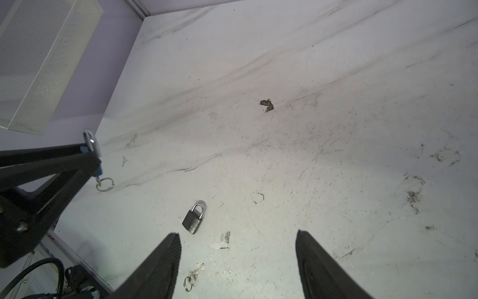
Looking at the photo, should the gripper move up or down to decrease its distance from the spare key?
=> down
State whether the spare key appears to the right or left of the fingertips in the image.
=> left
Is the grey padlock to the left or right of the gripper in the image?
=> left
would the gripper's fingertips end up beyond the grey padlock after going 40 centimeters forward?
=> yes
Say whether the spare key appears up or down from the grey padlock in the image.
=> down
